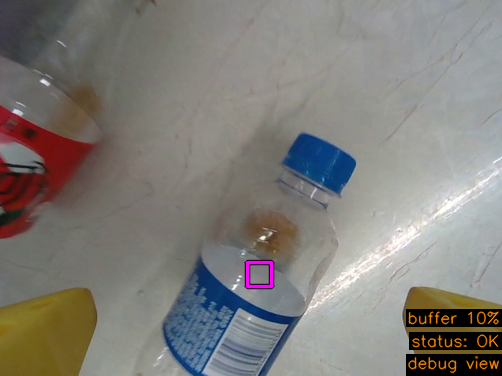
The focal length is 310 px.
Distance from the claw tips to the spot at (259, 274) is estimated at 3.7 cm.
